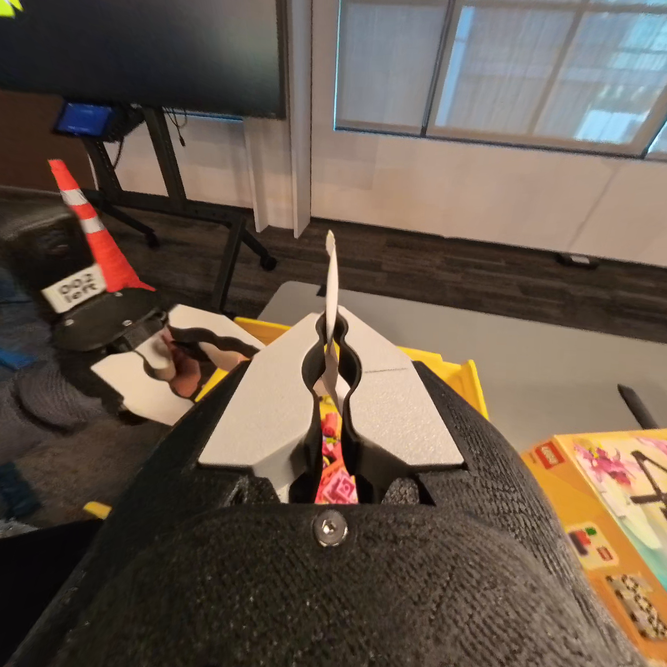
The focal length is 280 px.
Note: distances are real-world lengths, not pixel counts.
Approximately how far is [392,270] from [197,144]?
2092 millimetres

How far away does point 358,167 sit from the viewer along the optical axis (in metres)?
2.382

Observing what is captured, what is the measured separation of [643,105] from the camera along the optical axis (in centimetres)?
187.5

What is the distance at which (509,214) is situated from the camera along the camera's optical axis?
2362 millimetres

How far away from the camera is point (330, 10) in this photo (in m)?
1.860

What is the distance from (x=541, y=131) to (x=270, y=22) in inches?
84.67

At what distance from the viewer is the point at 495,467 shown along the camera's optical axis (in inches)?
2.50

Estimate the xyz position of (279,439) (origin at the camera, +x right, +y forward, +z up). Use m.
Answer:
(-0.013, 0.070, -0.026)

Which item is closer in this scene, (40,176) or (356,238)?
(356,238)

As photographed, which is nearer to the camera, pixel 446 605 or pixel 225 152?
pixel 446 605

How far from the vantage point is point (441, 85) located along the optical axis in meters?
2.015

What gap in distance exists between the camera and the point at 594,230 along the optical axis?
229.4cm

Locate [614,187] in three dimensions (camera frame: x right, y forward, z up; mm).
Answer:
(2111, 2103, 1095)

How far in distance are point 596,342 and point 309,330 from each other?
2.016 feet

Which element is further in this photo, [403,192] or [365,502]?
[403,192]

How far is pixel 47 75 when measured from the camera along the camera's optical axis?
1123mm

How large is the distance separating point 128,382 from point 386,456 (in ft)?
0.615

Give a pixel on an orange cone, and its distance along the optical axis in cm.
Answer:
[97, 234], 136.2 cm
